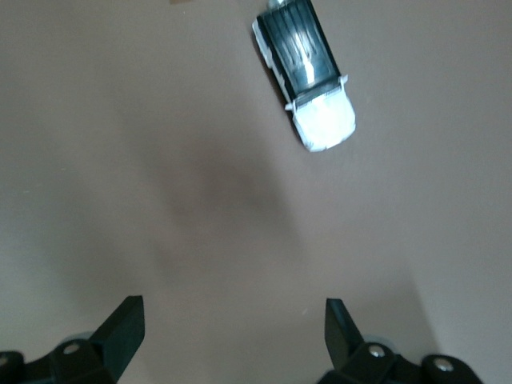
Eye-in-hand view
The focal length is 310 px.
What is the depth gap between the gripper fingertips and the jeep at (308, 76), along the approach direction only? approximately 111 millimeters
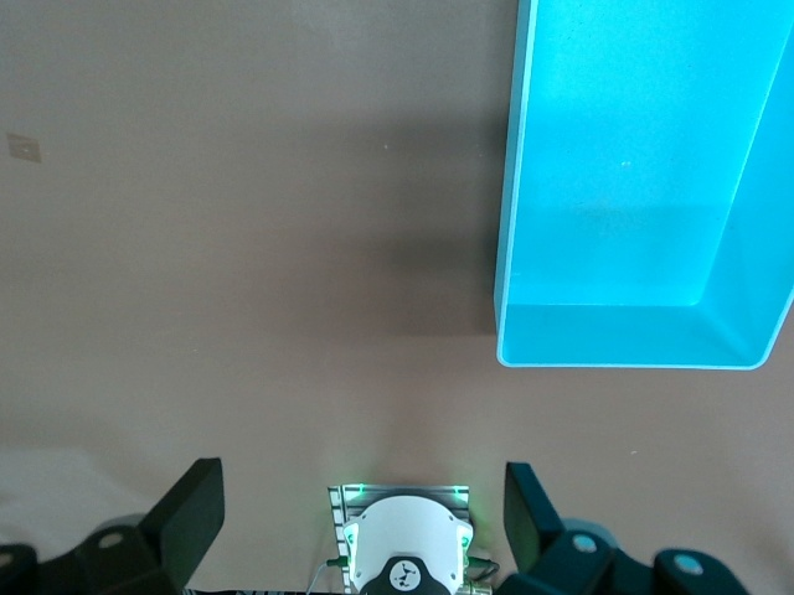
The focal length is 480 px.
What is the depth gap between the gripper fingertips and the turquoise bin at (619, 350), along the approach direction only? approximately 281 millimeters
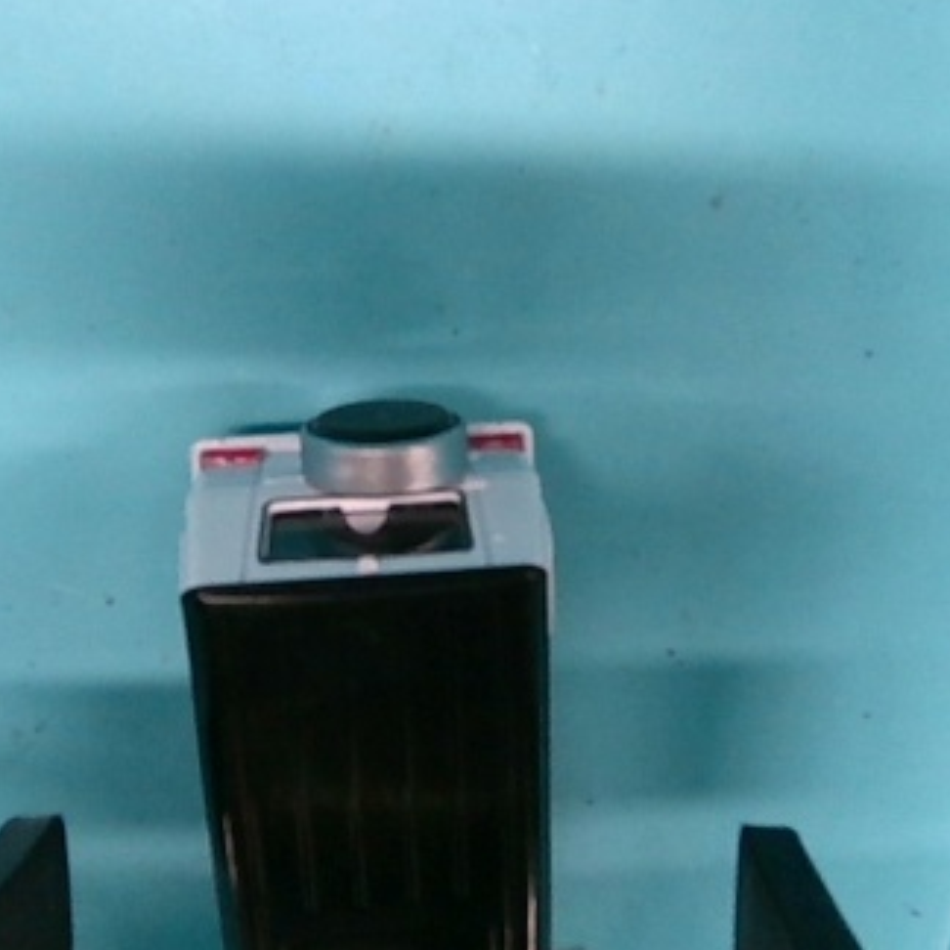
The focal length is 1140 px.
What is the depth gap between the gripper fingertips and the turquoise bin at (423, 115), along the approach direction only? approximately 13 millimeters
